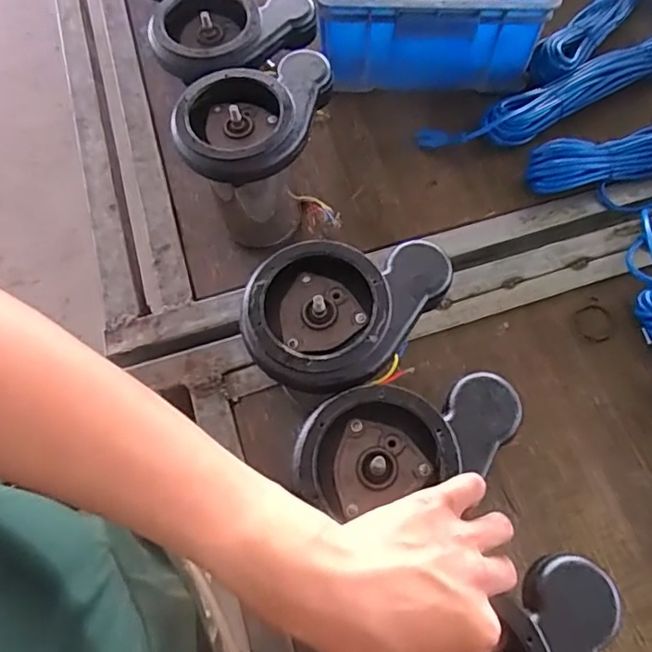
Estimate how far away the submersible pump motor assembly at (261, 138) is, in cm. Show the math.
Endpoints: (251, 69), (251, 249)
Real span ≈ 19.4 cm
Apparent span = 249 − 69 = 180 px
Focal length ≈ 570 px
Distance from the camera = focal length × real span ÷ apparent span = 570 × 19.4 ÷ 180 = 61.4 cm
